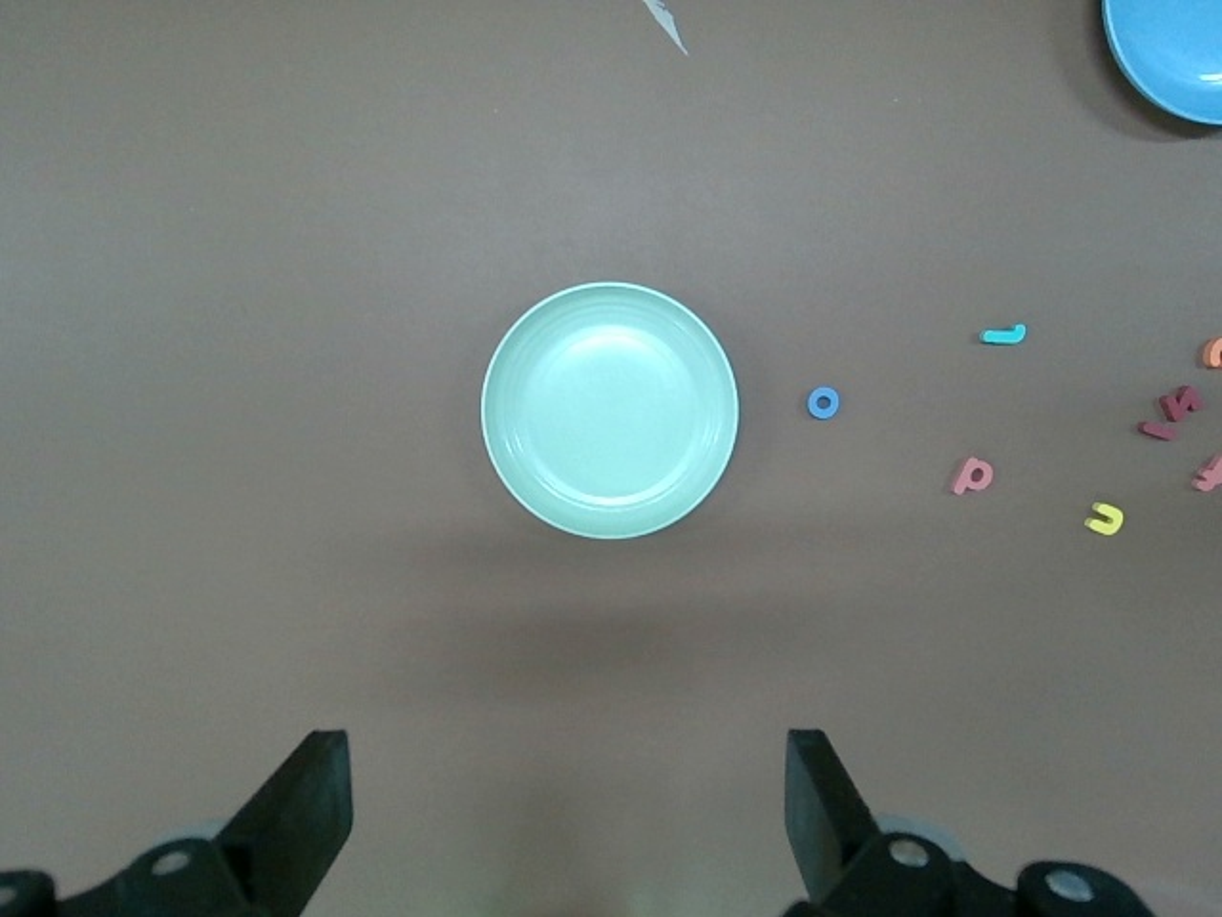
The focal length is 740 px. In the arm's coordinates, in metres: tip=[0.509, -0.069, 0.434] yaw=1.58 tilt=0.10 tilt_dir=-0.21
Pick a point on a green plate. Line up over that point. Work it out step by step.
Green plate: at (608, 409)
Where the gripper would land: (615, 445)
Offset right in the image ≈ -0.006 m
Offset up in the image ≈ 0.028 m
Image right, in the arm's axes = (cos(yaw), sin(yaw)) = (cos(1.58), sin(1.58)) = (-0.009, 1.000)
Image up, in the arm's axes = (-sin(yaw), cos(yaw)) = (-1.000, -0.009)
Move = offset right × image right + offset up × image up = -0.006 × (-0.009, 1.000) + 0.028 × (-1.000, -0.009) = (-0.028, -0.006) m
Target = tip + move = (0.509, -0.069) + (-0.028, -0.006) = (0.481, -0.075) m
Distance to move = √((-0.028)² + (-0.006)²) = 0.029 m
Lined up before the move (within 0.02 m)? 0.029 ≥ 0.02, so no
